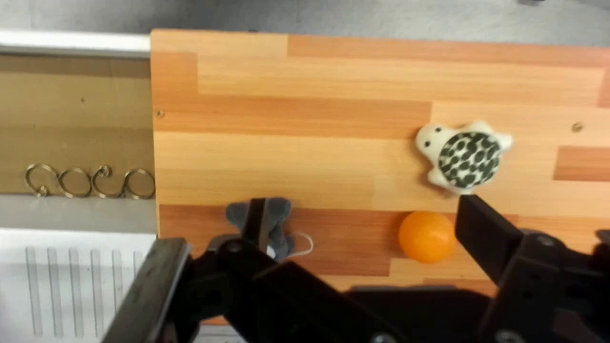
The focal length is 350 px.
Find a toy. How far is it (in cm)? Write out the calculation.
Position in the image: (462, 150)
Edge pixels: (419, 131), (495, 172)
Size in the image = sqrt((495 - 419)^2 + (172 - 131)^2) = 86 px
Physical size: about 6.5 cm
Depth = focal length * physical size / size in the image = 350 * 6.5 / 86 = 26.5 cm
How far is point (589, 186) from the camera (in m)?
0.30
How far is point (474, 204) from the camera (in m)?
0.14
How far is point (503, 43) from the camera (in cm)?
27.9
